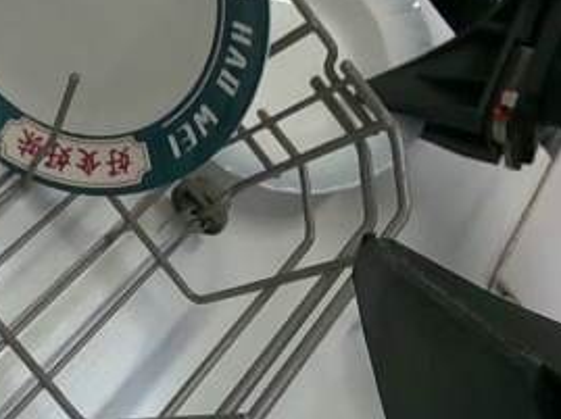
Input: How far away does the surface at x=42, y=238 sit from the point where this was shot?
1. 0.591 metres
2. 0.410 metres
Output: 2.
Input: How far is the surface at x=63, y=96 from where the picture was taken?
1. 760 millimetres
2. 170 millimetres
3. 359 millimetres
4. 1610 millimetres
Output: 3.
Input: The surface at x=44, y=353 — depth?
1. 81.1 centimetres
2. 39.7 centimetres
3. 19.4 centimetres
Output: 2.
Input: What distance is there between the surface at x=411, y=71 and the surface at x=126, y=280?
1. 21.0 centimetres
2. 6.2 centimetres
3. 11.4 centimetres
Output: 1.
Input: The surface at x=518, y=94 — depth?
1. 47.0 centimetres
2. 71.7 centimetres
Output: 1.
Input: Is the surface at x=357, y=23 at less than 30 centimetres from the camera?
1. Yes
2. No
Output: 2.
